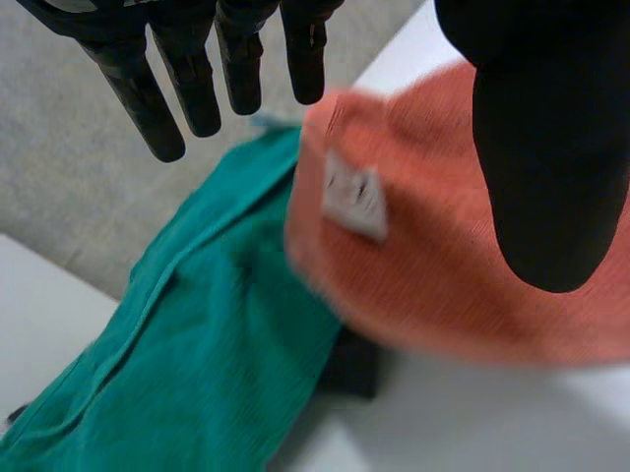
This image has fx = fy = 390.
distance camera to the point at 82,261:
525 millimetres.
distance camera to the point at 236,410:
162 millimetres.
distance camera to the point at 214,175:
308 millimetres.
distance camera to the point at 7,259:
453 millimetres.
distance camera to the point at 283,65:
559 millimetres.
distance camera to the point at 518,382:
148 millimetres.
